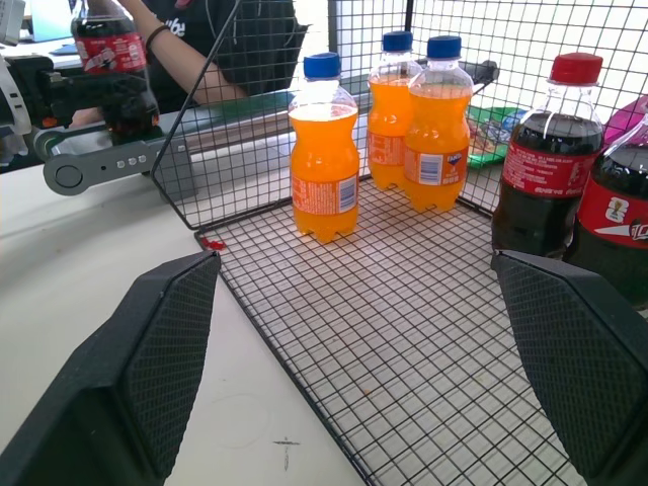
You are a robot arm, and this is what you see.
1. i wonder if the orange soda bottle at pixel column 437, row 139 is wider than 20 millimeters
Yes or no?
Yes.
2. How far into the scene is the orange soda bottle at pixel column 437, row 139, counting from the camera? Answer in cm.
37.0 centimeters.
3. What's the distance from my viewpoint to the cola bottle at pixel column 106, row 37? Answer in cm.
39.3 centimeters.
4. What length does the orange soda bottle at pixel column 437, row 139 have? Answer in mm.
152 millimeters.
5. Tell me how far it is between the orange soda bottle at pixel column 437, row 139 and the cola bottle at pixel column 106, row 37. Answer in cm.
33.8 centimeters.
